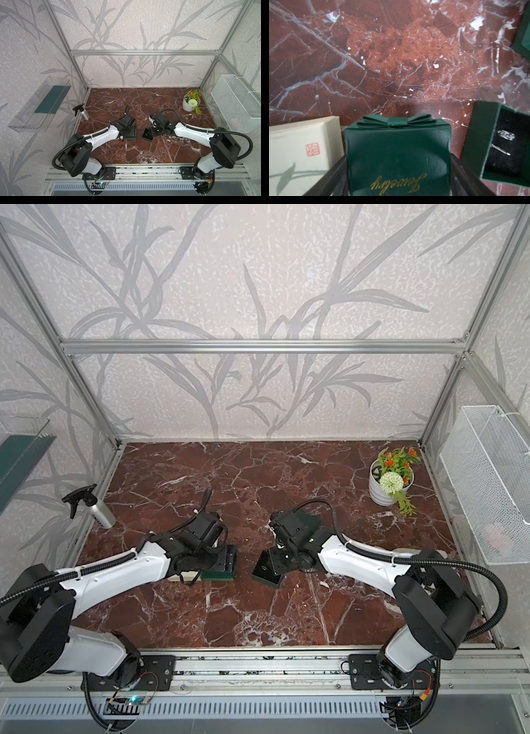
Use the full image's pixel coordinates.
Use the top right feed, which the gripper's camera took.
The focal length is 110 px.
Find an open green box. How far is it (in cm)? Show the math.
Position in the image: (481, 135)
Edges: (495, 181), (514, 110)
Size in the image = sqrt((514 - 495)^2 + (181 - 110)^2) = 73 px
Actual size ≈ 8.5 cm
Distance = focal length * actual size / size in the image = 110 * 8.5 / 73 = 12.8 cm
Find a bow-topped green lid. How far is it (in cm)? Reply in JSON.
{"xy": [398, 144], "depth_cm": 7.9}
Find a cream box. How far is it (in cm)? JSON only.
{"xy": [288, 149], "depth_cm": 7.9}
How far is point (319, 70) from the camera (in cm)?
11.4
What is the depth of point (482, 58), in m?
0.15
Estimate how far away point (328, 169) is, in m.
0.09
